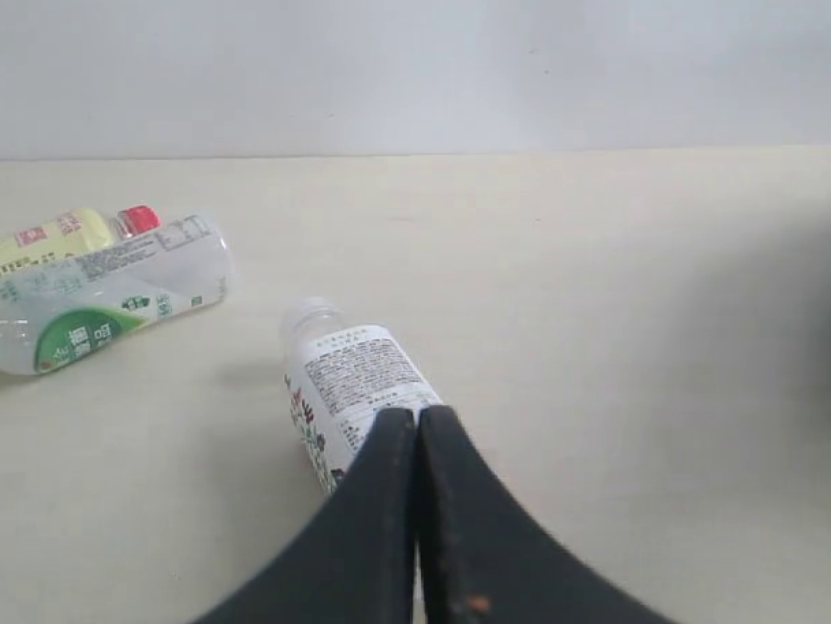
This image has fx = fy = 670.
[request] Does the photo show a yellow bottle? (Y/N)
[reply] Y
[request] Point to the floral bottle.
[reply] (335, 379)
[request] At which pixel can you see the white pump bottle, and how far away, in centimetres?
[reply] not in the image
